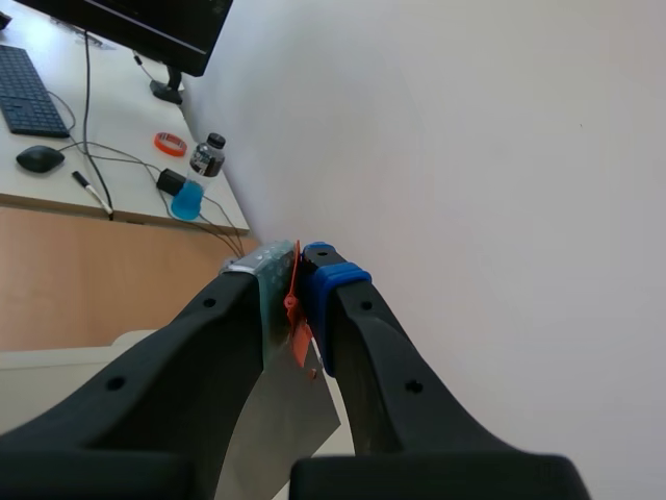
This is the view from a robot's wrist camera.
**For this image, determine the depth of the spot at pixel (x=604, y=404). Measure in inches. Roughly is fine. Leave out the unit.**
20

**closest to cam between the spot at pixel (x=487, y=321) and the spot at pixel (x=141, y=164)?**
spot at pixel (x=487, y=321)

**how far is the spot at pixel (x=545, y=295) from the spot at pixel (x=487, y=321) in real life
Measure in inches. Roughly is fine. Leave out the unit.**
4

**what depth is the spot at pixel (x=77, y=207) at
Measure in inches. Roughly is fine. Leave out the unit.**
33

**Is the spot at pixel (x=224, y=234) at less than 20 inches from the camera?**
no

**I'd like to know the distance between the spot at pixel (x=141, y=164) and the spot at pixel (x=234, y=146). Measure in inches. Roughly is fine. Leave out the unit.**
12

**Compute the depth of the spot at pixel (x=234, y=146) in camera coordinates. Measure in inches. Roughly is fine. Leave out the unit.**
49

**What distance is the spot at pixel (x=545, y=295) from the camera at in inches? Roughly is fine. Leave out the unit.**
22

